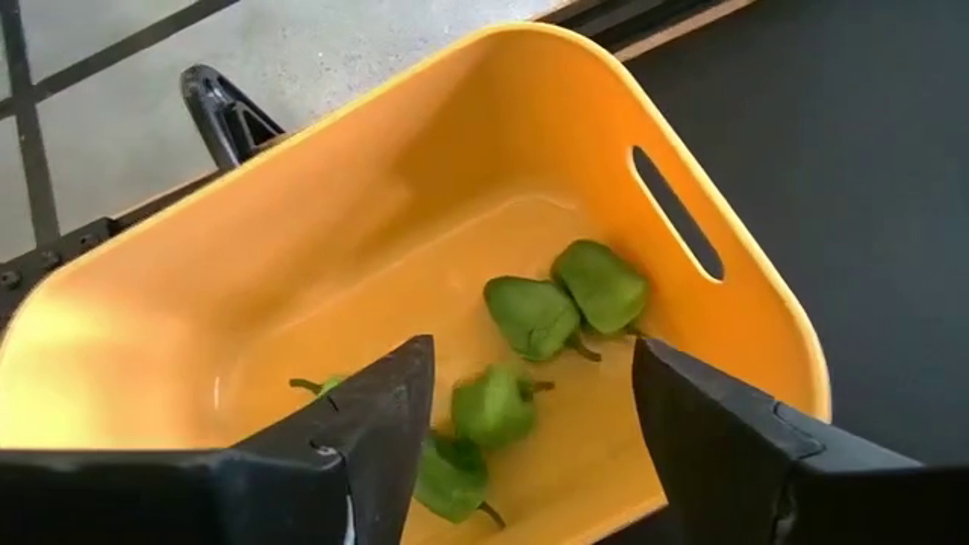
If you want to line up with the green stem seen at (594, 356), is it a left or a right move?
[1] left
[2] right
2

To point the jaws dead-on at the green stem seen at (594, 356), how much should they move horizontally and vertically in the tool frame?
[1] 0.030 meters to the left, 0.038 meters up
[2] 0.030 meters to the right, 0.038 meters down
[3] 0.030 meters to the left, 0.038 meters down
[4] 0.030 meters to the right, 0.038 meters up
2

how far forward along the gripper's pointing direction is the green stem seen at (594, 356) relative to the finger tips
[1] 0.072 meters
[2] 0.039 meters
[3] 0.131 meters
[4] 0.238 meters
1

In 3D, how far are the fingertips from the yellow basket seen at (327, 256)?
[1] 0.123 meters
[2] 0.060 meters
1

